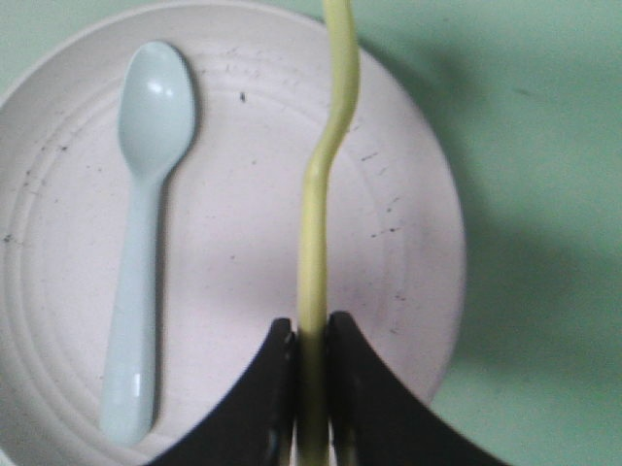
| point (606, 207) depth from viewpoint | 7.4 in |
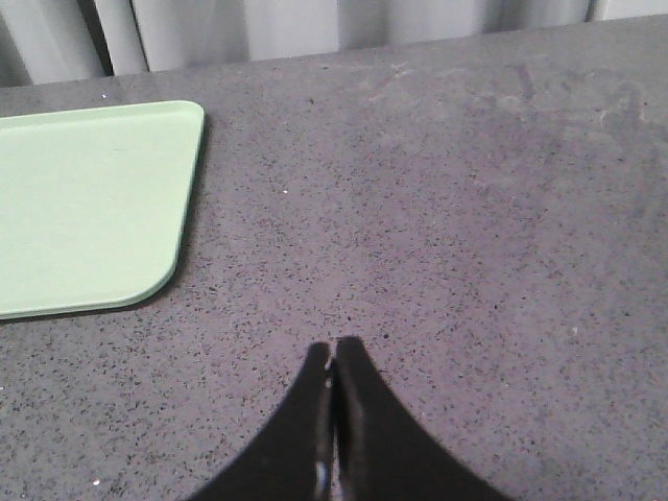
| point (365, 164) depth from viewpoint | 17.6 in |
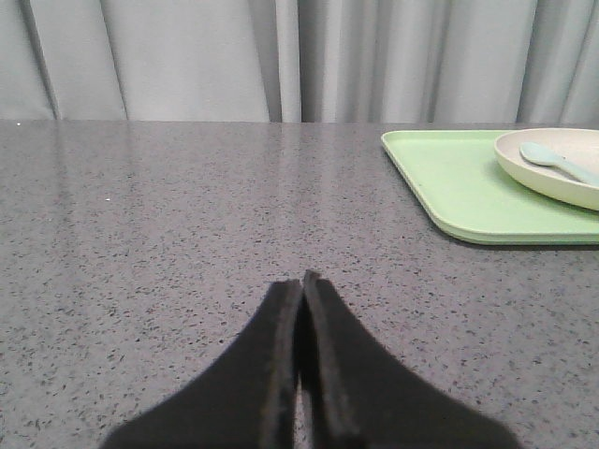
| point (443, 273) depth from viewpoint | 11.3 in |
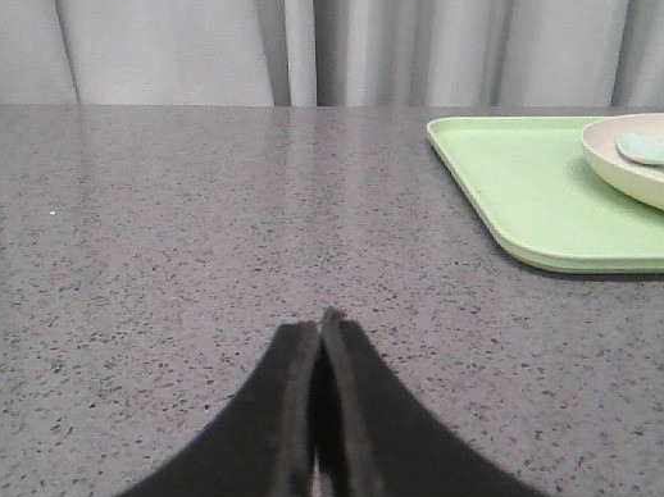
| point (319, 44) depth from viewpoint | 24.9 in |
